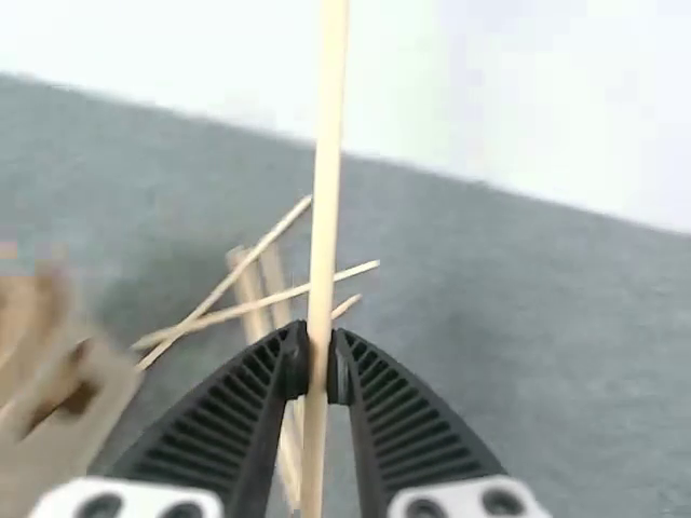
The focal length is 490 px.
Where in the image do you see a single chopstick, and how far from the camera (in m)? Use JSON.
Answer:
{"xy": [326, 151], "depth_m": 0.120}

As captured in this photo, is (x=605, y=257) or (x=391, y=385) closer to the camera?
(x=391, y=385)

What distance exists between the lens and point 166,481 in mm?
79

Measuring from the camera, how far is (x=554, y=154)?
0.463 m

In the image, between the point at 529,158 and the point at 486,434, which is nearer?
the point at 486,434

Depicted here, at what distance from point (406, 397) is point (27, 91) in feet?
1.586

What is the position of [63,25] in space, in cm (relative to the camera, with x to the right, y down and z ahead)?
(-23.1, -19.1, 40.9)

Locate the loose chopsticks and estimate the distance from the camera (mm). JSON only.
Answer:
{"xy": [254, 297], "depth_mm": 376}

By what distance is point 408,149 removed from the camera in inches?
18.92

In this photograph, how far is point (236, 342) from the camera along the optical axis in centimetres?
35.8

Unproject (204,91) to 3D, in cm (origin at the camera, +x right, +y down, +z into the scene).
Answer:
(-12.4, -14.9, 44.8)

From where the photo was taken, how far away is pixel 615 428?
0.375 m

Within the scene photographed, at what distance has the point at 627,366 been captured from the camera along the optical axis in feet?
1.309

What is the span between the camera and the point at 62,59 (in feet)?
1.442

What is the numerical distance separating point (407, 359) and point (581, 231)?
8.37 inches

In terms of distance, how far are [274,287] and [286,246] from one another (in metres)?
0.037

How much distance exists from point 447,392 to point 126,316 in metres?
0.242

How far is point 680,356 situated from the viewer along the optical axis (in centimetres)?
41.2
